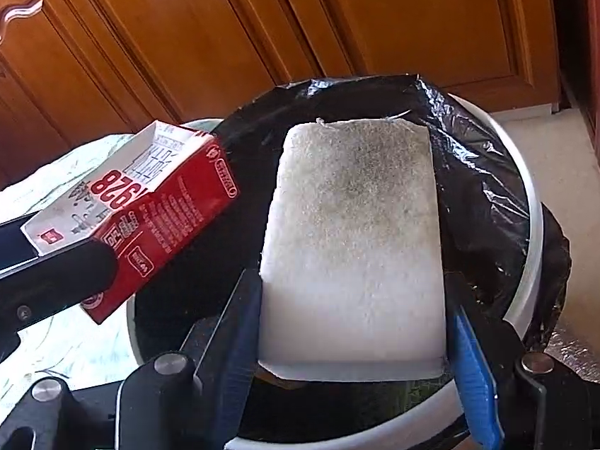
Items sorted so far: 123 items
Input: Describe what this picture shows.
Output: A gripper holds a dirty white sponge-like block over a bin lined with a black plastic bag, with a red and white box held at the left and wooden cabinet doors behind.
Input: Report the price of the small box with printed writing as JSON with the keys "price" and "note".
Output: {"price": null, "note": "can't tell from the photo"}
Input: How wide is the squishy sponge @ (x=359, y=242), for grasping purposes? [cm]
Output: 4.8 centimetres
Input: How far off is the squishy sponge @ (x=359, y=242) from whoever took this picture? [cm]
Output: 11.5 centimetres
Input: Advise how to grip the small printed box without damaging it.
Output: Gently by its sides, without crushing it.
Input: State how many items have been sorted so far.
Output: 123 items
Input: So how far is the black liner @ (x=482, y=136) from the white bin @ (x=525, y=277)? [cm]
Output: 7.5 centimetres
